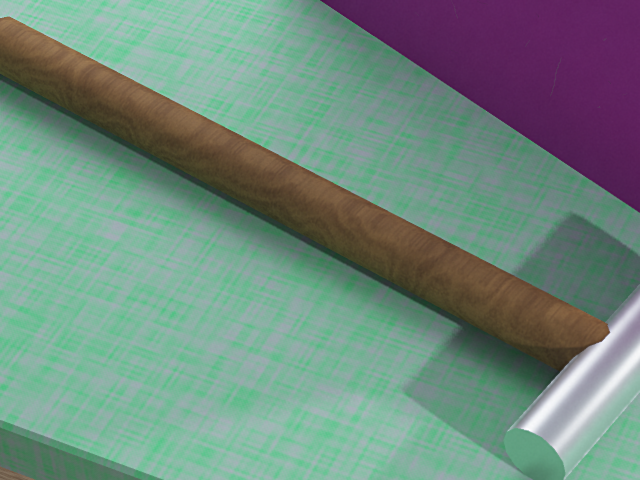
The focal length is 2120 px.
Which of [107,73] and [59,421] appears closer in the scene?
[59,421]

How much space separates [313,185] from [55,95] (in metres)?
0.133

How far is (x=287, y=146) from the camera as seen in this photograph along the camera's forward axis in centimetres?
90.9

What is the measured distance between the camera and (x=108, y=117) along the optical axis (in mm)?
901

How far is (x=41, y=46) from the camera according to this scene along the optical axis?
0.922 metres

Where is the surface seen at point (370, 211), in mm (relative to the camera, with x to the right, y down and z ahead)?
(20, -11, 844)

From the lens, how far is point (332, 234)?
84.7 cm

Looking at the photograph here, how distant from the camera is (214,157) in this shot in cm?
87.3

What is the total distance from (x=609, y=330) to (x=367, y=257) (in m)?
0.103

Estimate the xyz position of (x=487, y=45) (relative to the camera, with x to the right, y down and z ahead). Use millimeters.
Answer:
(71, -82, 895)

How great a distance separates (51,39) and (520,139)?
0.209m

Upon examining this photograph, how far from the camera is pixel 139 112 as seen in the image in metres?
0.892

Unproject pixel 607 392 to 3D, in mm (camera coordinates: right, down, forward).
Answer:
(105, 56, 777)

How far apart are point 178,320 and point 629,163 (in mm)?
193

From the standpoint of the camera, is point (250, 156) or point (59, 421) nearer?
point (59, 421)

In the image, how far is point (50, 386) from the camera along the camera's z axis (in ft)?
2.687

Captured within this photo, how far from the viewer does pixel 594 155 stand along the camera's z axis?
0.877 m

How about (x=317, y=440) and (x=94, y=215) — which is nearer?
(x=317, y=440)

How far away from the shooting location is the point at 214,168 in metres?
0.874

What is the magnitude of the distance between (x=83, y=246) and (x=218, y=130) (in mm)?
74

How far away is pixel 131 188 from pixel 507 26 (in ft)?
0.562
